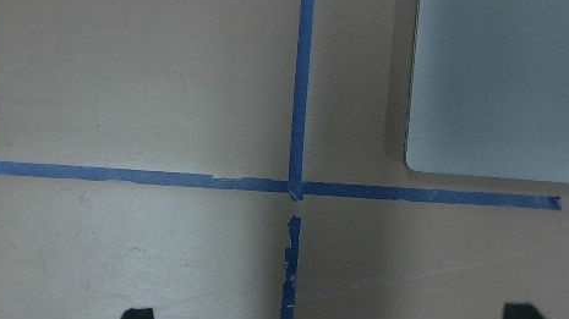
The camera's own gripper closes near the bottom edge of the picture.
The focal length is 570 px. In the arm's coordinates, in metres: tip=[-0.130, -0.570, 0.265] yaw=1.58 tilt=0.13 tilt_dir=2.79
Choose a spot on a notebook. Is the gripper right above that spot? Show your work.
Notebook: at (540, 72)
Spot straight below the gripper: (285, 192)
Error right in the image ~ 0.193 m
Error up in the image ~ 0.085 m
Image right, in the arm's axes = (cos(yaw), sin(yaw)) = (cos(1.58), sin(1.58)) = (-0.009, 1.000)
Image up, in the arm's axes = (-sin(yaw), cos(yaw)) = (-1.000, -0.009)
Move = error right * image right + error up * image up = 0.193 * (-0.009, 1.000) + 0.085 * (-1.000, -0.009) = (-0.087, 0.192) m
Goal = tip + move = (-0.130, -0.570) + (-0.087, 0.192) = (-0.217, -0.378) m
Length of the move = sqrt((-0.087)**2 + 0.192**2) = 0.211 m
Lined up (within 0.02 m)? 0.211 >= 0.02, so no
